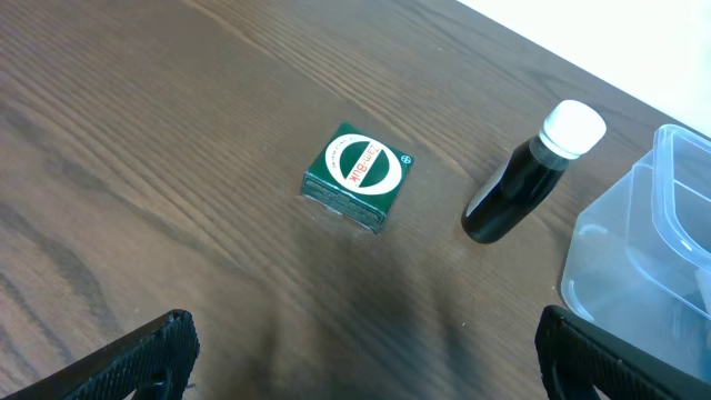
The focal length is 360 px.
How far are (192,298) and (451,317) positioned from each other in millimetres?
158

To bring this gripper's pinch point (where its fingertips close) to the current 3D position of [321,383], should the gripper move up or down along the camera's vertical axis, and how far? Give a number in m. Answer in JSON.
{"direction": "down", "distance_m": 0.064}

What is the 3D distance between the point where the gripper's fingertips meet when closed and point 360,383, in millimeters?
121

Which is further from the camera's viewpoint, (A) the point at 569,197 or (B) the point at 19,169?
(A) the point at 569,197

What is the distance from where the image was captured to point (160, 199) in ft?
0.752

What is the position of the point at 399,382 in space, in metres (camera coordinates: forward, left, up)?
(0.202, -0.023, -0.102)

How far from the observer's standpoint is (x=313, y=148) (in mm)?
289

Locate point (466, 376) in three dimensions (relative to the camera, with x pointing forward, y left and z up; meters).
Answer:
(0.214, -0.064, -0.104)

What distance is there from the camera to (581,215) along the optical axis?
0.321 meters

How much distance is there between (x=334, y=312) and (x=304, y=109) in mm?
180

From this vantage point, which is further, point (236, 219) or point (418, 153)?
point (418, 153)

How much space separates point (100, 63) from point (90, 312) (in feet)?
0.677

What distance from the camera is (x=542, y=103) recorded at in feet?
1.417

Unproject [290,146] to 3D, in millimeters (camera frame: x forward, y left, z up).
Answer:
(285, 54, 43)

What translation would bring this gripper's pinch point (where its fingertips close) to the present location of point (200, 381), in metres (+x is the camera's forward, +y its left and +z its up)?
(0.082, 0.078, -0.056)

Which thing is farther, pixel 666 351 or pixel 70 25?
pixel 70 25

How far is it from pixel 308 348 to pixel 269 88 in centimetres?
22.3

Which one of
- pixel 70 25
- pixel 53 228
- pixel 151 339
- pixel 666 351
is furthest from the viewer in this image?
pixel 70 25

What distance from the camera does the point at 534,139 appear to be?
0.220m

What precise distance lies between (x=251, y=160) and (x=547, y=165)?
200 mm

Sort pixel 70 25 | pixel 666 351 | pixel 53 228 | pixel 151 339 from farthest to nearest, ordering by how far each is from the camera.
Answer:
pixel 70 25 → pixel 666 351 → pixel 53 228 → pixel 151 339

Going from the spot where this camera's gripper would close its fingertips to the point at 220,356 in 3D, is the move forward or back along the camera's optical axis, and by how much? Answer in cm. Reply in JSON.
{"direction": "forward", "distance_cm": 9.1}

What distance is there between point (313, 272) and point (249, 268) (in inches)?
1.54

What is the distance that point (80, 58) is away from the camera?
0.282 metres

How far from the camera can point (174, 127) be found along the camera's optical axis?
0.266 meters

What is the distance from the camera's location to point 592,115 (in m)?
0.207

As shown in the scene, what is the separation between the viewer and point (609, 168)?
0.386m
